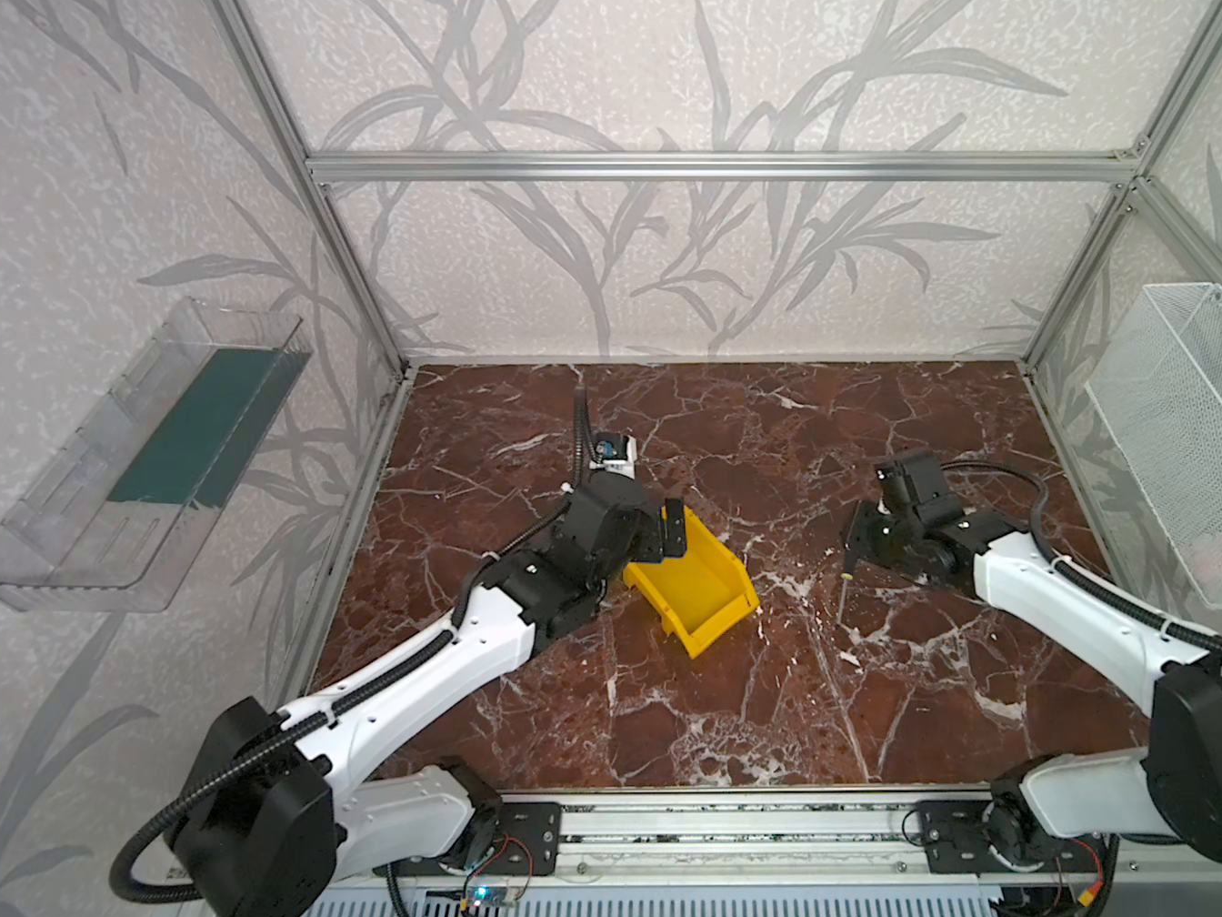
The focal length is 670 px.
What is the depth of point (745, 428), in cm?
114.4
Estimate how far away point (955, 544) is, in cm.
62.2
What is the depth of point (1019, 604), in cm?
57.8
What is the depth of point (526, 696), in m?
0.860
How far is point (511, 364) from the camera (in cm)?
124.8
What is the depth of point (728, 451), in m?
1.103
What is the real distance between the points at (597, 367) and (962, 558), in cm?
78.1
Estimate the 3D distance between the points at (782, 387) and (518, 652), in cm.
76.8
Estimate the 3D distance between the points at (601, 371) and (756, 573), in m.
0.478
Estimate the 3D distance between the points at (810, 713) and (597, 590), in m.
0.397
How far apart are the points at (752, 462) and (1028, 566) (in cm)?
55.9
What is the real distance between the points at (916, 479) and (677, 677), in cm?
41.6
